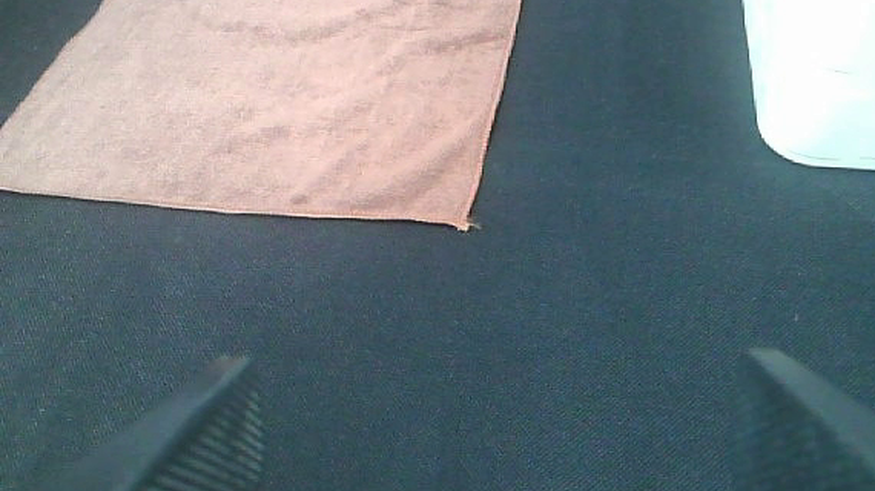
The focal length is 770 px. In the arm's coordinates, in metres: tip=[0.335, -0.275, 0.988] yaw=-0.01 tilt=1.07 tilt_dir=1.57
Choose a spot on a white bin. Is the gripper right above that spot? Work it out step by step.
White bin: pixel (860, 39)
Where the gripper would land: below the picture
Error right in the picture ≈ 0.188 m
Error up in the picture ≈ 0.260 m
Picture right, in the arm's axes = (cos(yaw), sin(yaw)) = (cos(-0.01), sin(-0.01)) = (1.000, -0.010)
Picture up, in the arm's axes = (-sin(yaw), cos(yaw)) = (0.010, 1.000)
Move = error right × picture right + error up × picture up = 0.188 × (1.000, -0.010) + 0.260 × (0.010, 1.000) = (0.191, 0.258) m
New position = tip + move = (0.335, -0.275) + (0.191, 0.258) = (0.526, -0.017) m
Distance to move = √(0.191² + 0.258²) = 0.321 m
Lined up (within 0.02 m)? 0.321 ≥ 0.02, so no
